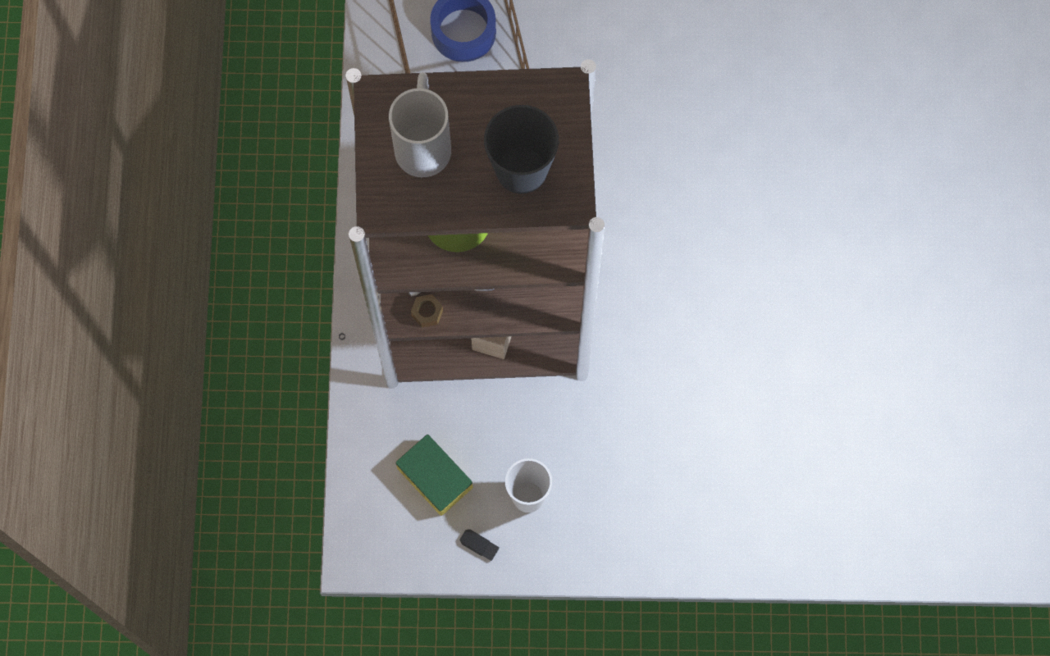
The real-world distance between the nut at (426, 301) and the surface at (439, 498) is approximately 0.32 m.
Weighing the cup at (521, 147) against the plug at (479, 544) for camera distance, the nearer is the cup.
The photo places the nut at (426, 301) at a depth of 2.91 m.
Between the plug at (479, 544) and the cup at (521, 147), the distance is 0.77 m.
From the lens, the surface at (349, 202) is about 3.22 m away.
The surface at (565, 99) appears at a camera distance of 2.53 m.
